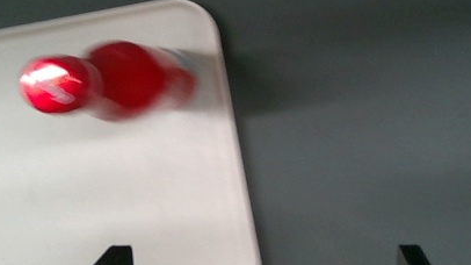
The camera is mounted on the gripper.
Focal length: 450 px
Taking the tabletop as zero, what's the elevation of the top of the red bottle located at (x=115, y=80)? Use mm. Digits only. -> 183
